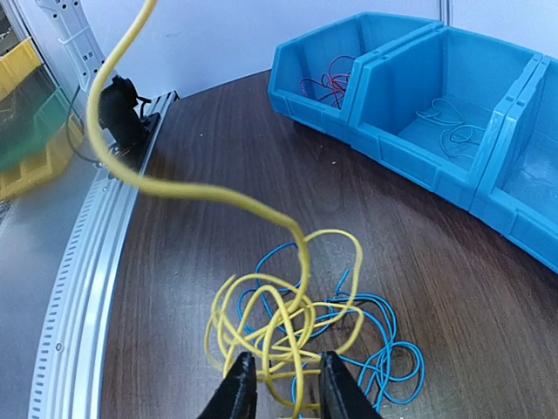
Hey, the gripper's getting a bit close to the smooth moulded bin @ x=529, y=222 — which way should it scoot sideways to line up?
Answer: right
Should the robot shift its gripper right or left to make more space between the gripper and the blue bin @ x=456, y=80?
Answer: left
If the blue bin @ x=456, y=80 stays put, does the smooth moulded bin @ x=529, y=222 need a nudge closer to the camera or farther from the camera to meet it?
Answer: farther
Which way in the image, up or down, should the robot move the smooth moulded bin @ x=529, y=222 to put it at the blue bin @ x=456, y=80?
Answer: up
